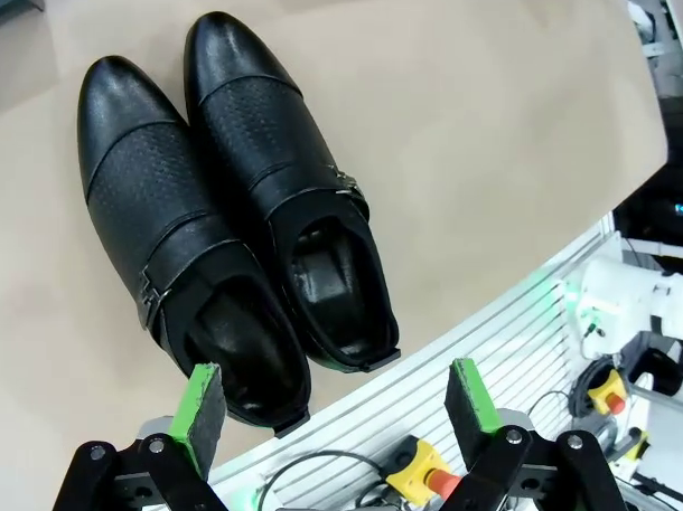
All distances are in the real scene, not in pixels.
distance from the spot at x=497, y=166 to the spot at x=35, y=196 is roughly 0.421 meters
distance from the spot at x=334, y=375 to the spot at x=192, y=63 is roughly 0.272 meters
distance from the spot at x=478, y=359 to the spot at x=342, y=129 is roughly 0.436 meters
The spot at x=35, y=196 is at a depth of 0.232 meters.
